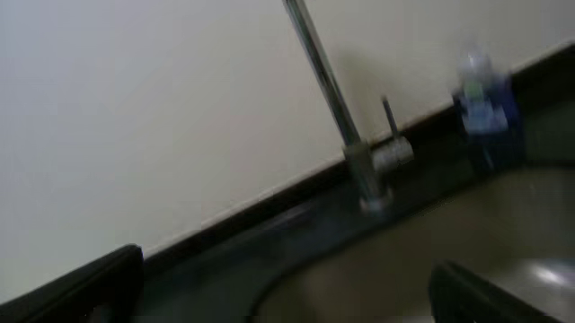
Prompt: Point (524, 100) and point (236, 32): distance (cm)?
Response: 46.0

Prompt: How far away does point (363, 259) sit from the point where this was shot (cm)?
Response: 38.1

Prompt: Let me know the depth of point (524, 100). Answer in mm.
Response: 460

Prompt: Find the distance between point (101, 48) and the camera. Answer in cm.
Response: 43.3

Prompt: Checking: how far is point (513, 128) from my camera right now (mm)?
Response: 408

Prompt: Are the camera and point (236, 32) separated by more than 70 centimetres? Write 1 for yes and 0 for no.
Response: 0

